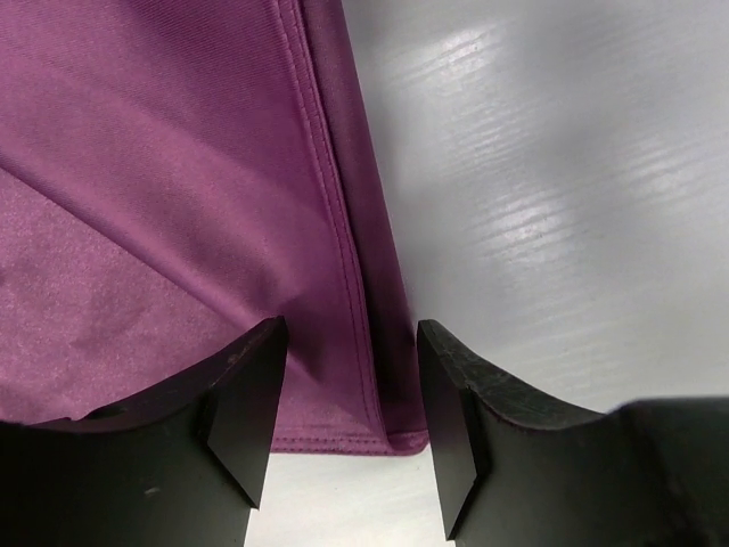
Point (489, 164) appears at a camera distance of 14.6 centimetres.
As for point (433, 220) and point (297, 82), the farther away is point (433, 220).
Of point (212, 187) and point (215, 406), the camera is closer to point (215, 406).
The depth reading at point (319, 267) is 15.5 centimetres.
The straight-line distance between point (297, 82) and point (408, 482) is 16.3 centimetres.
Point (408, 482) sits 19.2 centimetres from the camera.
